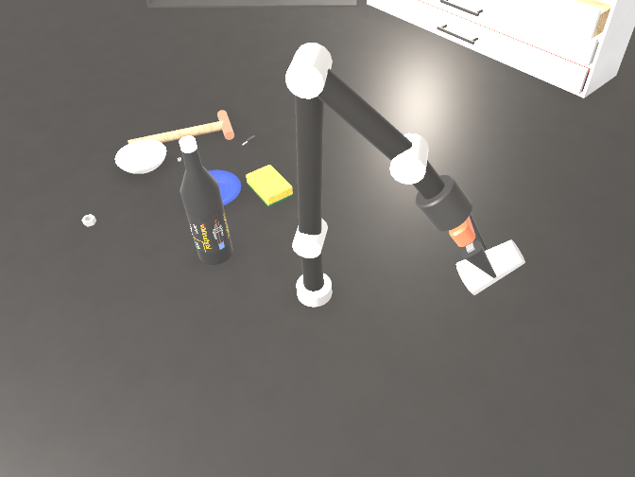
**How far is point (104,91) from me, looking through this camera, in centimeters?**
175 centimetres

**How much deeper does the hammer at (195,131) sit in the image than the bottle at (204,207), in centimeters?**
43 centimetres

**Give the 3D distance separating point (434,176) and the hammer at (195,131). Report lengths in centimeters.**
86 centimetres

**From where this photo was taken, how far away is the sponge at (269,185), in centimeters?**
136 centimetres

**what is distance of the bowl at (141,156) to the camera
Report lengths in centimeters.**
150 centimetres

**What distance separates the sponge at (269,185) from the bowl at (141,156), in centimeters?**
39 centimetres

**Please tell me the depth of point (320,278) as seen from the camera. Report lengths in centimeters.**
110 centimetres

